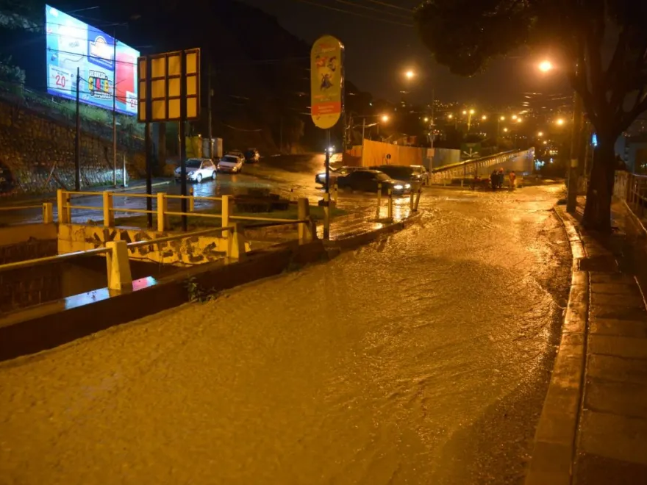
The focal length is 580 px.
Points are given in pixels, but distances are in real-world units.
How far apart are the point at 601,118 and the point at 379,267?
9388 mm

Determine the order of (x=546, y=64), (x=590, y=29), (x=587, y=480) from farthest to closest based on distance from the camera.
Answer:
(x=546, y=64) → (x=590, y=29) → (x=587, y=480)

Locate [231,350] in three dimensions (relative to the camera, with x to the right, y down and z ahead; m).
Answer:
(-1.01, 1.18, 6.41)

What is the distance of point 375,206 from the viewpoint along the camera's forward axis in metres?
25.0

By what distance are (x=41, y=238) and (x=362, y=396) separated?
544 inches

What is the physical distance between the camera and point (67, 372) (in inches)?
222

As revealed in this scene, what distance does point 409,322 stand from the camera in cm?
753

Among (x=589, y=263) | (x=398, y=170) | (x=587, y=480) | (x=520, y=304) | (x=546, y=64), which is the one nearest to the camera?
(x=587, y=480)

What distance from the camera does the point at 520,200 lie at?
29.4 metres

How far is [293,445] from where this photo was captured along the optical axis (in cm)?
428

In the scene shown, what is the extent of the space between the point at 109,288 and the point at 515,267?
743 cm

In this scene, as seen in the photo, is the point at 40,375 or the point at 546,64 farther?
the point at 546,64

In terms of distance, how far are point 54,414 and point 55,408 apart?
140 mm

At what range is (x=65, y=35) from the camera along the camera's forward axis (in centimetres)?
4047

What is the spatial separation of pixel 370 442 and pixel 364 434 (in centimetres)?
12

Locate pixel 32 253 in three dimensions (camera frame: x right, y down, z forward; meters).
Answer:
(-7.95, 0.29, 15.92)

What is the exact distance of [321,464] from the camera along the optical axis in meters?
4.03

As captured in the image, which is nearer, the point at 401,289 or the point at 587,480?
the point at 587,480

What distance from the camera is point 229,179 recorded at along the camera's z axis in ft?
136

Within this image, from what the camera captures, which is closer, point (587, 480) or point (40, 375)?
point (587, 480)

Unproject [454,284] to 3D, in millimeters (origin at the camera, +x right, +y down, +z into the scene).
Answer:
(2162, 697, 9636)

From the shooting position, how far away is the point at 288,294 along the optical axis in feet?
29.7

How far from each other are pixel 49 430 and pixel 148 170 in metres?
12.7
